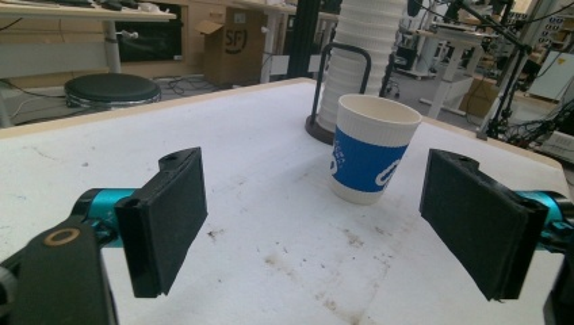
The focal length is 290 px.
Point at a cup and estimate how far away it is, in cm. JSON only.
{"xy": [377, 122], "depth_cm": 24.3}
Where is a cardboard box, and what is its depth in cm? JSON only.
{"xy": [233, 37], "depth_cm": 254.6}
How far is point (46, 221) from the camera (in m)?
0.22
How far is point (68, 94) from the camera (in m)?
1.03
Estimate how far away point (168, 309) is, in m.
0.17
